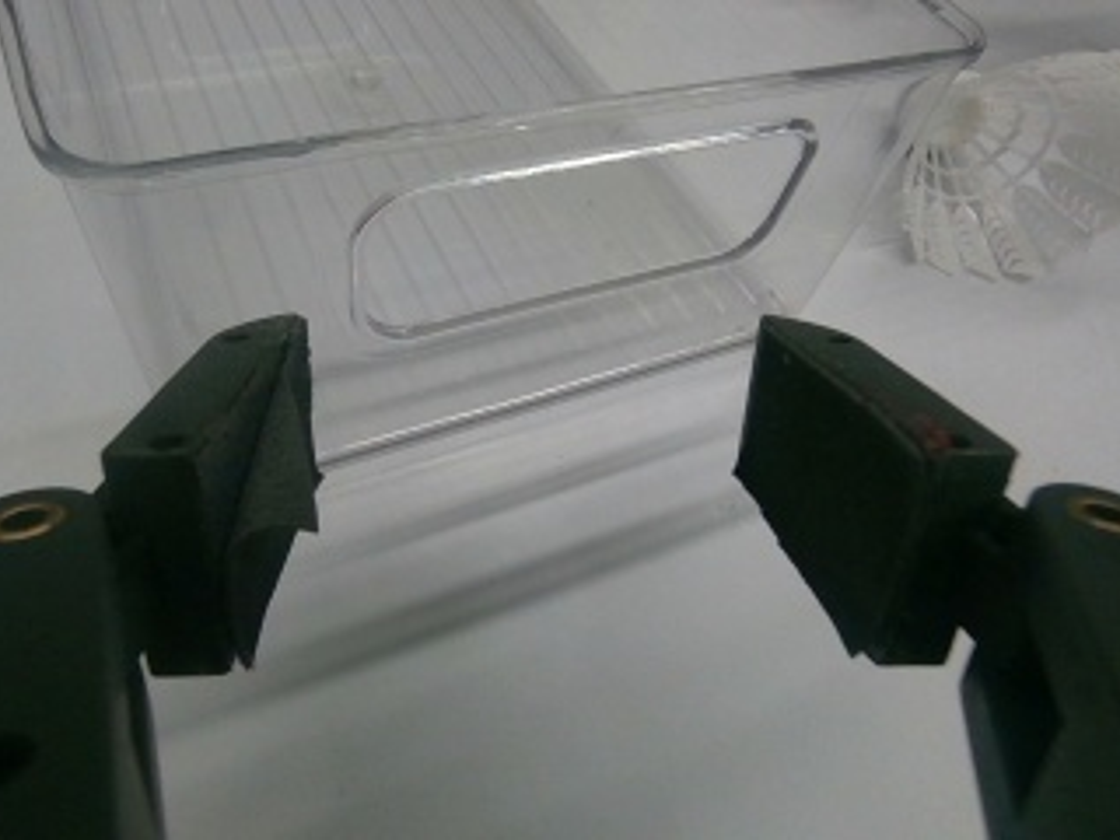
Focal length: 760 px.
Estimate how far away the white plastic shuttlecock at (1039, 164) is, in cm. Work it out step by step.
Real size ≈ 5.7 cm
Endpoints: (1018, 64), (1058, 255)
Size in pixels = √((1058 - 1018)² + (255 - 64)²) = 195 px
Depth = focal length × real size / size in pixels = 760 × 5.7 / 195 = 22.2 cm
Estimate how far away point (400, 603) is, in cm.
14.7
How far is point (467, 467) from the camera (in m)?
0.166
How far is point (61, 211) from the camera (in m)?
0.193
